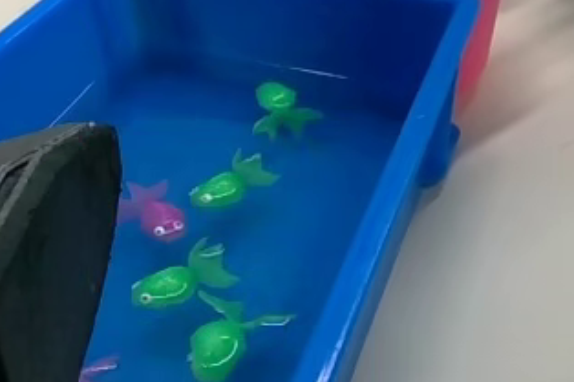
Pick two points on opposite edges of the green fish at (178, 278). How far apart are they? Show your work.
Real size ≈ 3.6 cm
Endpoints: (132, 298), (221, 260)
Apparent size = √((221 − 132)² + (298 − 260)²) = 97 px
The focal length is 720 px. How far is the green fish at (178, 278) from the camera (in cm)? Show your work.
Distance = focal length × real size / apparent size = 720 × 3.6 / 97 = 26.7 cm
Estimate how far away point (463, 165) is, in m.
0.339
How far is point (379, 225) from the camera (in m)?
0.207
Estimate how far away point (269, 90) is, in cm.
35.4
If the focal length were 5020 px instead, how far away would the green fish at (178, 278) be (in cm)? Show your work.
Distance = focal length × real size / apparent size = 5020 × 3.6 / 97 = 186.3 cm
